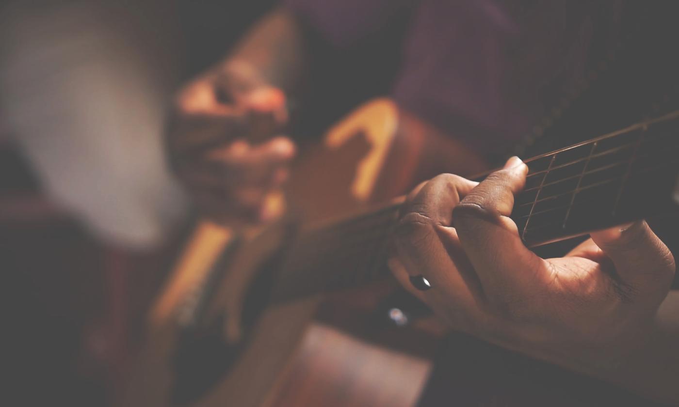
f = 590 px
The length of the fret near (578, 184) is what?
1: 1.7 centimeters
2: 2.8 centimeters
3: 4.6 centimeters
Answer: 3
